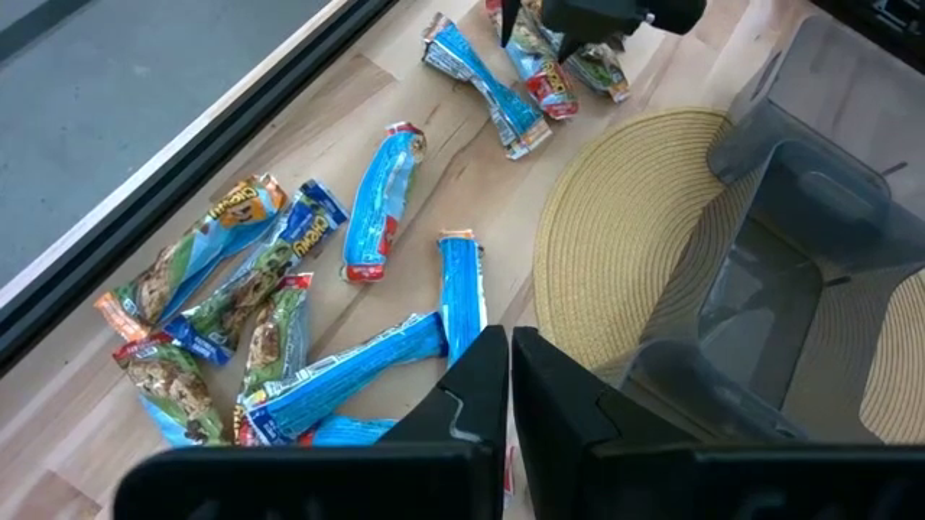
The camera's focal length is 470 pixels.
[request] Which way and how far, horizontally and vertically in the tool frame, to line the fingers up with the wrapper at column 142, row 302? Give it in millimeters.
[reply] The in-plane displacement from the gripper axis to the wrapper at column 142, row 302 amounts to 206 millimeters to the left and 62 millimeters down.
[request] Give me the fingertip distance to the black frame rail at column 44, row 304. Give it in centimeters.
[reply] About 31 centimeters.
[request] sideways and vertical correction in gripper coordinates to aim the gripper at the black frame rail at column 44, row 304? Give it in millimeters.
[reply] Aligning the claw with the black frame rail at column 44, row 304 in the end effector's frame takes 264 millimeters to the left and 62 millimeters down.
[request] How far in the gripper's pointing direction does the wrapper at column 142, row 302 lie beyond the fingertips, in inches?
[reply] I'd say 6 inches.
